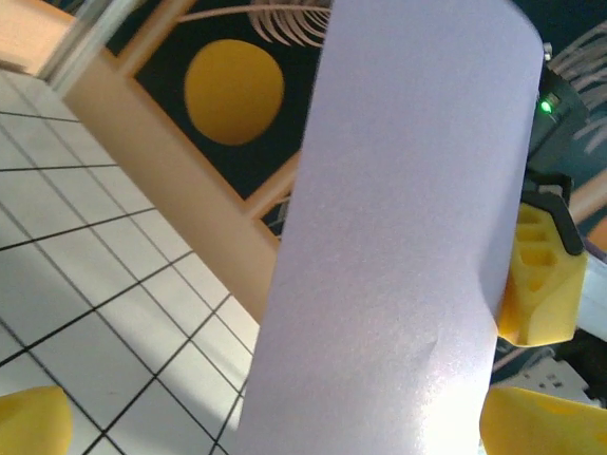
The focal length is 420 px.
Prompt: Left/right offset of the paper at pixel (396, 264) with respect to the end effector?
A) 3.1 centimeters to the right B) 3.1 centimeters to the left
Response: A

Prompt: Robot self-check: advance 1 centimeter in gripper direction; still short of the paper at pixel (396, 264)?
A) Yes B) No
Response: A

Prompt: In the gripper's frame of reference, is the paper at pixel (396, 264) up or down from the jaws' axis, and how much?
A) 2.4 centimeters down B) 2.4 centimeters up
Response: B

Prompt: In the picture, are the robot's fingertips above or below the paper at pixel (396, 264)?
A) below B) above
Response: A

